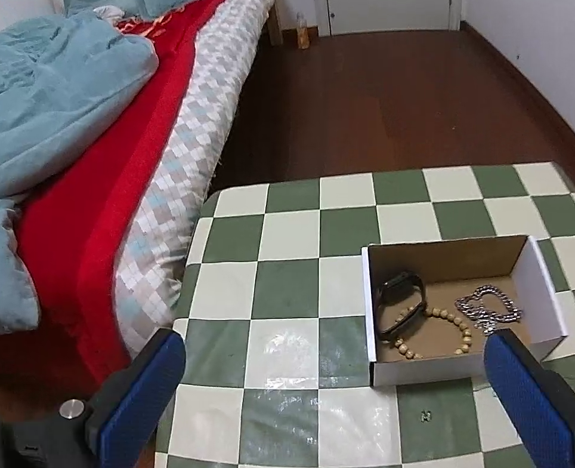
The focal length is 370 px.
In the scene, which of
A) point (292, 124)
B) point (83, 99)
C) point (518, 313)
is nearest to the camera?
point (518, 313)

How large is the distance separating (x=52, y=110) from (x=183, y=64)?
1.178 feet

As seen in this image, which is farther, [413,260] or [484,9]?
[484,9]

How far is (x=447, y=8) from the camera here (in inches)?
72.89

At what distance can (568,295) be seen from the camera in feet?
1.08

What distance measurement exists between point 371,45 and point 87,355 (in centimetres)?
208.0

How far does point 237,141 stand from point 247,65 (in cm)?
45.8

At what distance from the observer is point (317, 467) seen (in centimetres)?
28.5

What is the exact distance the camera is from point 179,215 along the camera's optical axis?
549mm

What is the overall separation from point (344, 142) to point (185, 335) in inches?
41.85

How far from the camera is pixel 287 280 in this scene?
16.76 inches

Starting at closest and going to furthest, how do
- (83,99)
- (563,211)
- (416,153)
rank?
(563,211) < (83,99) < (416,153)

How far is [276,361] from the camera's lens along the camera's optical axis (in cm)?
36.2

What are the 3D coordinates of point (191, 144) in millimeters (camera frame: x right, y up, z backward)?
(-182, 164, -652)

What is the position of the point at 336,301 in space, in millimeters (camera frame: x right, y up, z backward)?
(53, -75, -396)

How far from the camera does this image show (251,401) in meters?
0.34

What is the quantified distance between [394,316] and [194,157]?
0.45m

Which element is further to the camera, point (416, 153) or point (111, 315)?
point (416, 153)

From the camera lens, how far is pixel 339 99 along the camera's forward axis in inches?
59.76

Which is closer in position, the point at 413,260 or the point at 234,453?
the point at 234,453

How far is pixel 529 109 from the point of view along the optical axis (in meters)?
1.30

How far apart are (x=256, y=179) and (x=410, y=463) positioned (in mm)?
1075

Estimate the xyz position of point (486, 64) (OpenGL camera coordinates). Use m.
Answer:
(1.050, 0.923, -1.608)
